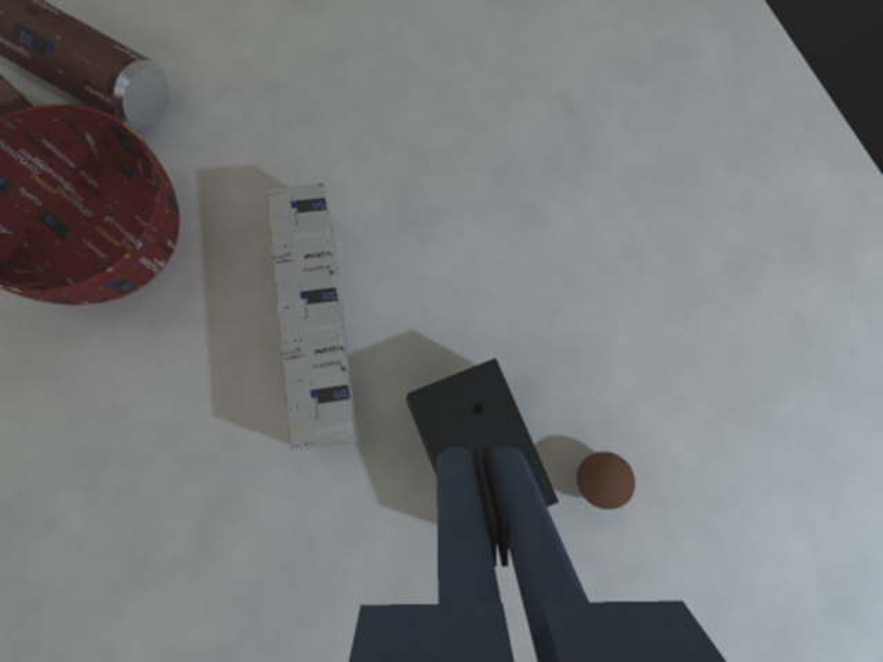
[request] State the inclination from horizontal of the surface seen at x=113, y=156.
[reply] 69°.
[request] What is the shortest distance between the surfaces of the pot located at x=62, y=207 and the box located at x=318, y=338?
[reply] 6 centimetres.
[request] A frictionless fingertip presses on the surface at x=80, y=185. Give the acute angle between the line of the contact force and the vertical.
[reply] 0°.
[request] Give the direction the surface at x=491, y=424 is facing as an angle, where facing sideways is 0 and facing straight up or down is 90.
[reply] 90°.
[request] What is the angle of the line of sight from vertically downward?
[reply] 14°.
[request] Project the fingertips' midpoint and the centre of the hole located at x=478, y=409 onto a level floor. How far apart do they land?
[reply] 4 centimetres.
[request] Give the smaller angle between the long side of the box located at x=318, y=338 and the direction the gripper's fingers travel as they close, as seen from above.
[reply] 81°.
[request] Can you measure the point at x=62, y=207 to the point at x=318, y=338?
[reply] 23 centimetres.
